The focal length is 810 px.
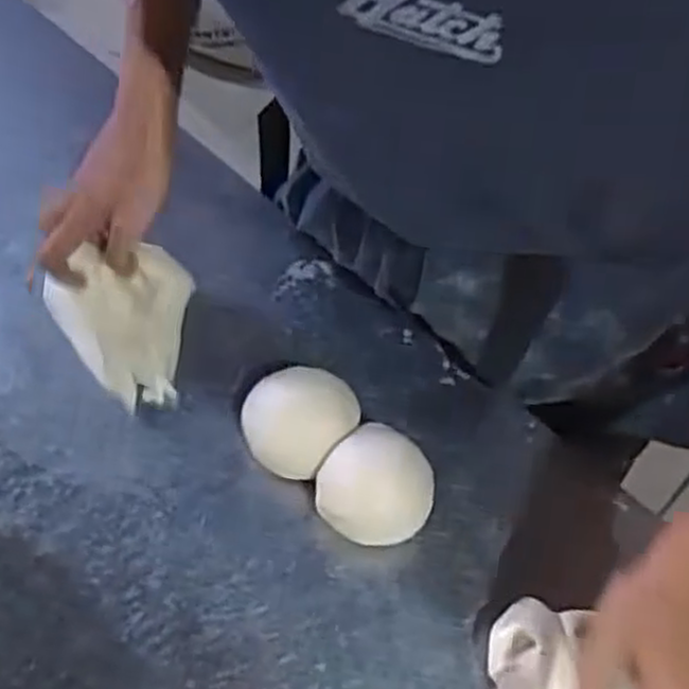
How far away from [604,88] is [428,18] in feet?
0.235

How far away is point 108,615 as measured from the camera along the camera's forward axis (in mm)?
508

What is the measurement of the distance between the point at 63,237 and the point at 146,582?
0.243 metres

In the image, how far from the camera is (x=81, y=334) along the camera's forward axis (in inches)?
23.15

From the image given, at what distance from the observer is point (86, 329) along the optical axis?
588 millimetres

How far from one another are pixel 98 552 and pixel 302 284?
26.4 cm

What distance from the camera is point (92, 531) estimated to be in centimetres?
53.9

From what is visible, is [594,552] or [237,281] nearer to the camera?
[237,281]

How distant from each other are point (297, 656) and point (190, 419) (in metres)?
0.187

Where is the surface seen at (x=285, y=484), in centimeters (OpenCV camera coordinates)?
(-4.2, 10.2, 57.9)

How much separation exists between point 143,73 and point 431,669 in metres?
0.419

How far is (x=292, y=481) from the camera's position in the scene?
58.2 centimetres

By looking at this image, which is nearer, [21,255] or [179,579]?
[179,579]

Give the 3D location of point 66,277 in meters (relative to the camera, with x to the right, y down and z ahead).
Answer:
(-0.206, -0.049, 0.598)

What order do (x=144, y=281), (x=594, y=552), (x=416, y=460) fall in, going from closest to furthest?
(x=416, y=460) < (x=144, y=281) < (x=594, y=552)

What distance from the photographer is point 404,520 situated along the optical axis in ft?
1.687

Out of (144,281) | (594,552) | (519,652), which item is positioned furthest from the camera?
(594,552)

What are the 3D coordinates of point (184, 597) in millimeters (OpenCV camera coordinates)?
(-106, 168, 522)

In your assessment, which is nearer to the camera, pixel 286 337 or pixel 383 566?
pixel 383 566

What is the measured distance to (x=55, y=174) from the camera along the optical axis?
711mm

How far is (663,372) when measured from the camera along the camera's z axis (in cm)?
57.9

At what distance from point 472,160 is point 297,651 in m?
0.326

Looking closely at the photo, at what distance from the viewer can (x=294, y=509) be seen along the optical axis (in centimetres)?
57.0
